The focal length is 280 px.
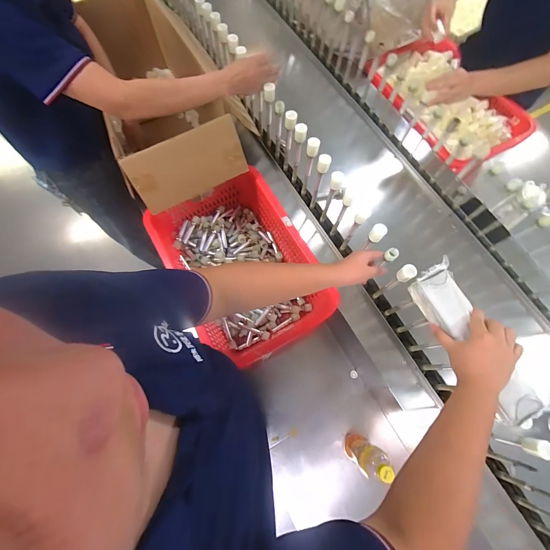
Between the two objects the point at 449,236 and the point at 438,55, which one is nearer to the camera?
the point at 449,236

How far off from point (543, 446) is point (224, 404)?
0.518m

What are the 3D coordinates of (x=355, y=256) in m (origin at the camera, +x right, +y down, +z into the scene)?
(0.166, -0.037, 0.584)

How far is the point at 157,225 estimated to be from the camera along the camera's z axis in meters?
0.804

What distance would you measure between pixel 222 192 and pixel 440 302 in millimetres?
656

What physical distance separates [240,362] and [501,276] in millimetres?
719

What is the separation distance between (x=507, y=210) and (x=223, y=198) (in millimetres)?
855

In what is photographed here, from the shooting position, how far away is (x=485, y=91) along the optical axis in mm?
734

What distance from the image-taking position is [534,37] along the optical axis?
2.676 ft

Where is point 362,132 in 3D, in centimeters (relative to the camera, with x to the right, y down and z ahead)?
(27.7, -45.4, 90.0)

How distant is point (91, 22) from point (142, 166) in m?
0.531

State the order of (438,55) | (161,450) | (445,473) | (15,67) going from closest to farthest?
(161,450), (445,473), (15,67), (438,55)

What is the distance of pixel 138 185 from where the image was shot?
699 mm

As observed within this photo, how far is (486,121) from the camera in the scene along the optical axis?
0.937m

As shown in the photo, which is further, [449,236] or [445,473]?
[449,236]

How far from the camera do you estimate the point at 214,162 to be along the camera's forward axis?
2.400 feet

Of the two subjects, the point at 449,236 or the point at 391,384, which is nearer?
the point at 391,384

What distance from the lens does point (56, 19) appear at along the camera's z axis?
548mm

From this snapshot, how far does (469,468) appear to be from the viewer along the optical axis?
35.1 cm

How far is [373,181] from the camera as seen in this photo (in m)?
0.852

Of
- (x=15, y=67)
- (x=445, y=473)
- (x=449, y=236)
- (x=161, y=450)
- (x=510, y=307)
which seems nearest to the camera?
(x=161, y=450)

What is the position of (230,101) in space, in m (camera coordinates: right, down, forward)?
(-0.119, -0.466, 0.761)

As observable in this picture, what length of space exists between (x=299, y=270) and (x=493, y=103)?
95.8 centimetres
